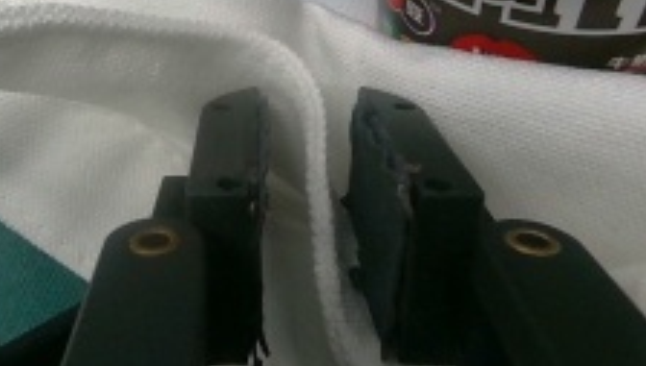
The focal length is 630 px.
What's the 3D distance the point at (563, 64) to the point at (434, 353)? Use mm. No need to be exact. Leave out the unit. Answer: 51
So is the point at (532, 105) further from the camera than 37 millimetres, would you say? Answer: Yes.
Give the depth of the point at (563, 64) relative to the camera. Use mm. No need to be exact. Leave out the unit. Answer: 101
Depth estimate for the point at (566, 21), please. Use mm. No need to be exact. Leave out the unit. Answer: 93
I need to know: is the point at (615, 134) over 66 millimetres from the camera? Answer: Yes.
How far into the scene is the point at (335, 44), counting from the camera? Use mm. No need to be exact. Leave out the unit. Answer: 93
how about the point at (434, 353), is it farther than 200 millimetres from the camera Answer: No.
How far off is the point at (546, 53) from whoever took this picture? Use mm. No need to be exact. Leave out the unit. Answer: 100
